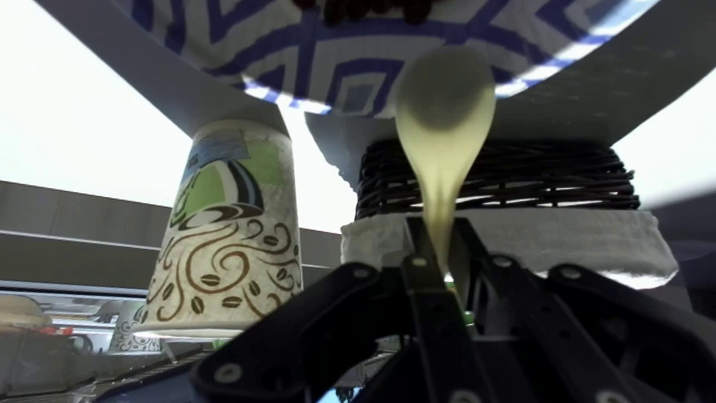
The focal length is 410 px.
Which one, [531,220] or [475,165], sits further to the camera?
[475,165]

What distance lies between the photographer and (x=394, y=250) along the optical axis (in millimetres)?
204

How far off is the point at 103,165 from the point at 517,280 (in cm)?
29.5

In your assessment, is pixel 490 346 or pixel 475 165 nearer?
pixel 490 346

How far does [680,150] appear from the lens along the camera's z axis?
0.26 metres

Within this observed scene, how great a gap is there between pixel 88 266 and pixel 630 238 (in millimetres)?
481

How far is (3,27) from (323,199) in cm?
22.6

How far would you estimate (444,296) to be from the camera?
10.1cm

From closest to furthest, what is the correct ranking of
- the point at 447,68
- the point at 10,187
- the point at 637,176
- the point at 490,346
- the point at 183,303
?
the point at 490,346 → the point at 447,68 → the point at 183,303 → the point at 637,176 → the point at 10,187

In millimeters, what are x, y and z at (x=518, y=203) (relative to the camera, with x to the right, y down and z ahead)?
(88, 0, 230)

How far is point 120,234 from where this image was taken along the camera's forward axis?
422 millimetres

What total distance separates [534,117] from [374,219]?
10.5cm

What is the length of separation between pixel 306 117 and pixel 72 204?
0.28 m

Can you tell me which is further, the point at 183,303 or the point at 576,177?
the point at 576,177

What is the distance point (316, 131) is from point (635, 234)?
7.23 inches

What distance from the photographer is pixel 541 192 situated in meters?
0.23

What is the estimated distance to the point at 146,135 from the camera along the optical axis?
0.25 m

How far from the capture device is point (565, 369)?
0.246ft

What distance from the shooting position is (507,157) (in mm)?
242

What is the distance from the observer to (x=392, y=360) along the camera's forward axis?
3.53 inches

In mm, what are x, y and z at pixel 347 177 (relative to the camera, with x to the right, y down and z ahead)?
(-11, -20, 306)

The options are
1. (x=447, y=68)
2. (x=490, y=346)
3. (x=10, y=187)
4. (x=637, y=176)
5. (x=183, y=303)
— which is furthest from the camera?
(x=10, y=187)

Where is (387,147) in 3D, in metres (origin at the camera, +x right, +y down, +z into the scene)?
(0.016, -0.034, 0.245)
